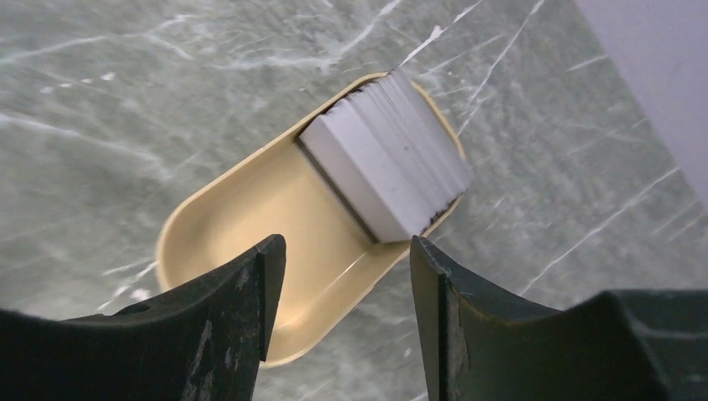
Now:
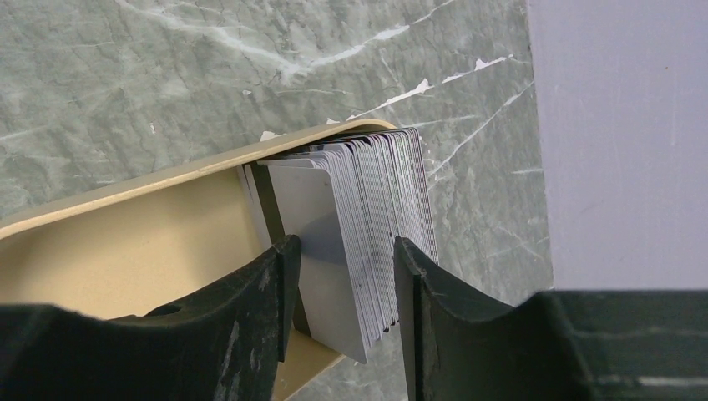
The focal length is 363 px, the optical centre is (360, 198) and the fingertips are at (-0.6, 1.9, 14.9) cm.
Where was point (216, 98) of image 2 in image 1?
[285, 100]
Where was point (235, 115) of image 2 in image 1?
[300, 106]
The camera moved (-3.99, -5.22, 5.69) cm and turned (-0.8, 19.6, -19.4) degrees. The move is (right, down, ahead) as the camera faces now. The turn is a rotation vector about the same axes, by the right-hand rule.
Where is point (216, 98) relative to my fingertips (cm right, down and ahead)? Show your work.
Same point in image 1: (285, 100)
Lens distortion: small
With the camera's turn undone = (285, 100) rotated by (0.8, -19.6, 19.4) degrees = (187, 37)
Disparity in y = 37 - 98 = -61 px
Pixels from centre = 37 - 198 = -161 px
Depth = (focal length × move down - pixels from centre × move ahead) / disparity = (363 × (-5.22) - (-161) × 5.69) / (-61) = (-1894.86 - (-916.09)) / (-61) = -978.77 / (-61) = 16.0 cm
Right of the camera = (x - centre x) × depth / focal length = (216 - 360) × 16.0 / 363 = -6.3 cm
Down from the camera = (y - centre y) × depth / focal length = (98 - 198) × 16.0 / 363 = -4.4 cm
Offset = (right, down, depth) - fingertips = (-6.3, -4.4, 16.0) - (-0.6, 1.9, 14.9) = (-5.7, -6.3, 1.1) cm
Would closing now pinch that exact spot? no
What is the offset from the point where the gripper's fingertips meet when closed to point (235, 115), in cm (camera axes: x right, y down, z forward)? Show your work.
Same point in image 1: (300, 106)
Lens distortion: small
With the camera's turn undone = (300, 106) rotated by (0.8, -19.6, 19.4) degrees = (202, 51)
Disparity in y = 51 - 115 = -64 px
Pixels from centre = 51 - 198 = -147 px
Depth = (focal length × move down - pixels from centre × move ahead) / disparity = (363 × (-5.22) - (-147) × 5.69) / (-64) = (-1894.86 - (-836.43)) / (-64) = -1058.43 / (-64) = 16.5 cm
Right of the camera = (x - centre x) × depth / focal length = (235 - 360) × 16.5 / 363 = -5.7 cm
Down from the camera = (y - centre y) × depth / focal length = (115 - 198) × 16.5 / 363 = -3.8 cm
Offset = (right, down, depth) - fingertips = (-5.7, -3.8, 16.5) - (-0.6, 1.9, 14.9) = (-5.1, -5.7, 1.6) cm
Would closing now pinch that exact spot? no
